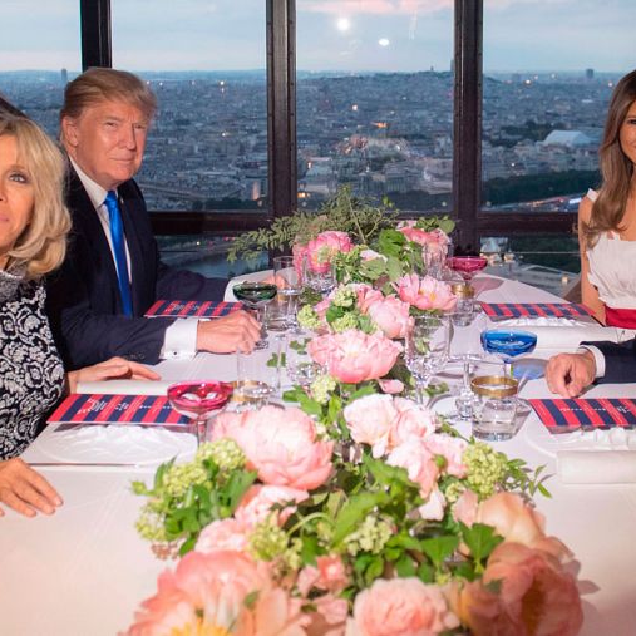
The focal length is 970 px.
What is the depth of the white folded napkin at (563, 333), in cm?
279.1
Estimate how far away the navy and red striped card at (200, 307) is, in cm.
331.2
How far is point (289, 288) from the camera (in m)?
3.15
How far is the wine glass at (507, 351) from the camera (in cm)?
253.9
